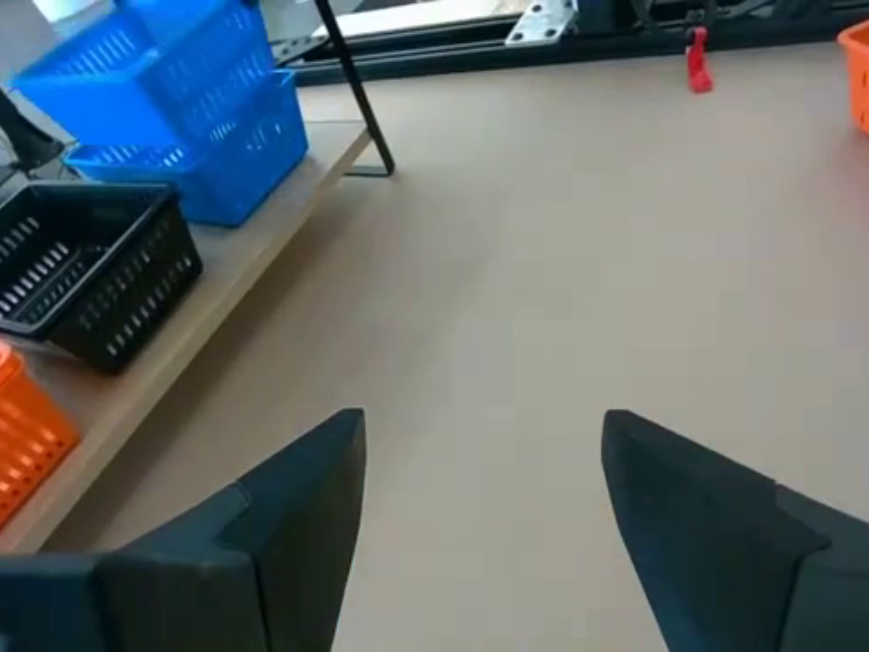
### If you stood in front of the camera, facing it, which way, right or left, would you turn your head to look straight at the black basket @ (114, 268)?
Right.

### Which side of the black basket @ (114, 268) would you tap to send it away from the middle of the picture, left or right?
Right.

